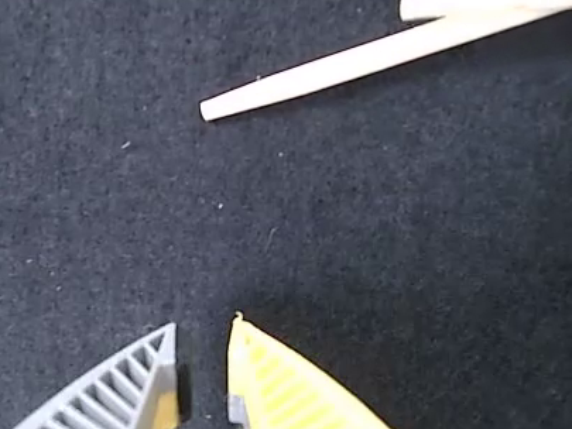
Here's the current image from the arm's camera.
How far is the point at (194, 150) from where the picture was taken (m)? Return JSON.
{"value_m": 0.136}

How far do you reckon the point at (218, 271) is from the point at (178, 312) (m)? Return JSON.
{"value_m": 0.012}

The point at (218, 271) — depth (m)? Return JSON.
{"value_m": 0.133}

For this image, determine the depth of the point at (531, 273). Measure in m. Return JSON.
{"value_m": 0.128}

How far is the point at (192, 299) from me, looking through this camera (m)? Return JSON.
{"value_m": 0.133}

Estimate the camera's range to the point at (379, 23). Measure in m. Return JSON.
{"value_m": 0.134}

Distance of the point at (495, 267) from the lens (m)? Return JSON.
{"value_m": 0.128}

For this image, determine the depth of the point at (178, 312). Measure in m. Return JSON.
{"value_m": 0.133}

